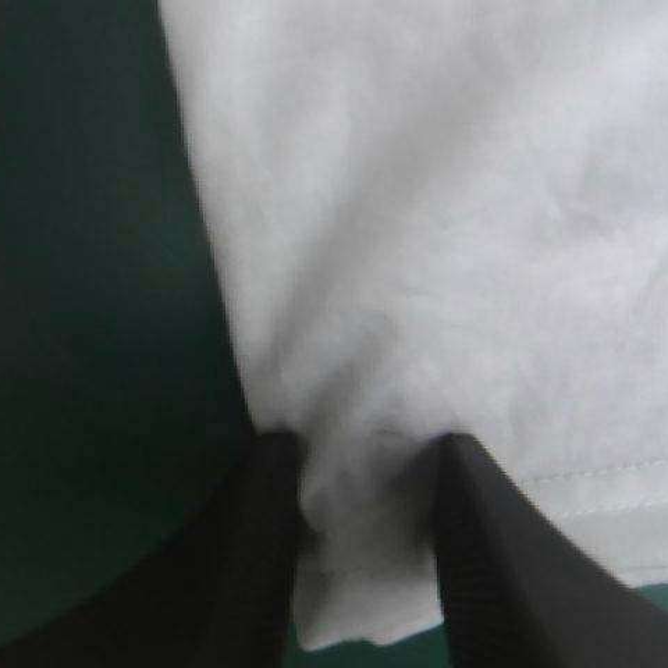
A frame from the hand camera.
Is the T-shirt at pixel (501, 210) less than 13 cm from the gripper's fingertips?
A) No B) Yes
B
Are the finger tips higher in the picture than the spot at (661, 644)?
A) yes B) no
A
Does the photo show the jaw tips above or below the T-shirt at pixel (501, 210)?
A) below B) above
A
